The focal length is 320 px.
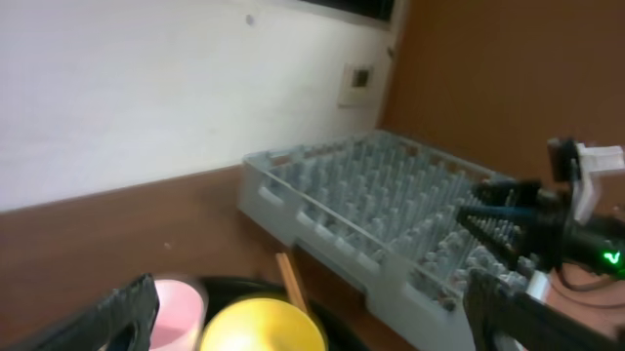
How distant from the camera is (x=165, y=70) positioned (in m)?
0.580

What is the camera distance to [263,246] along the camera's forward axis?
20.74 inches

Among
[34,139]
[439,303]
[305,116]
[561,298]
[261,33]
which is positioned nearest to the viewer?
[439,303]

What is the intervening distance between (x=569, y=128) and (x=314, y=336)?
0.824 meters

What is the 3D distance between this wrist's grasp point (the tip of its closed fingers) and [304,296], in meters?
0.349

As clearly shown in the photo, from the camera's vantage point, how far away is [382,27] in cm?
96.8

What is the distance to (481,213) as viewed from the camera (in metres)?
0.343

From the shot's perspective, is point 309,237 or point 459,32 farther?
point 459,32

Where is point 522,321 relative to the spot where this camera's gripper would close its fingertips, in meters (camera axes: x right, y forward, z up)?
(0.047, -0.026, 0.002)

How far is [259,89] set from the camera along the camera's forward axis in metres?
0.742

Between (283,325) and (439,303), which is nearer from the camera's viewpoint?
(283,325)

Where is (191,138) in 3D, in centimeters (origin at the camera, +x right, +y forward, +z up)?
(-25.8, 67.2, 8.0)

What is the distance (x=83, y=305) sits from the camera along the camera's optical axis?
0.372 m

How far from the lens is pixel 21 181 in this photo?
0.497 meters

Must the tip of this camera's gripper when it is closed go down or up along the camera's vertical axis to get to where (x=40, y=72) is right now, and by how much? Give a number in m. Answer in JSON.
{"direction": "up", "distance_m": 0.187}

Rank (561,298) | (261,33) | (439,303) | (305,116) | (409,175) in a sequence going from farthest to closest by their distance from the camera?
1. (305,116)
2. (409,175)
3. (261,33)
4. (561,298)
5. (439,303)

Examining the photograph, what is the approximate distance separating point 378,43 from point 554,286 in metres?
0.777

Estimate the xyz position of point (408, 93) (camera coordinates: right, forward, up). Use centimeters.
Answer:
(31.6, 104.9, 27.6)

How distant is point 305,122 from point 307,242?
1.540 feet

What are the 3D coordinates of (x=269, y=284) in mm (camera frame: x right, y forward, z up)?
(-59, 422, -144)

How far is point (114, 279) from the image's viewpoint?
415mm

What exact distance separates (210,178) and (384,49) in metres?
0.690

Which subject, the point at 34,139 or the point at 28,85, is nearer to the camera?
the point at 28,85

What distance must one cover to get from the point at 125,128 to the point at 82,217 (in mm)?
170

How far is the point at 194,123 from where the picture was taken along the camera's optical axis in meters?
0.663

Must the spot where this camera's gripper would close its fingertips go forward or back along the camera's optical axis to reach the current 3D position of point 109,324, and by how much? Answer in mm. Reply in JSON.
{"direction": "back", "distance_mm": 22}

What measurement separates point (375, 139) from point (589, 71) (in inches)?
20.34
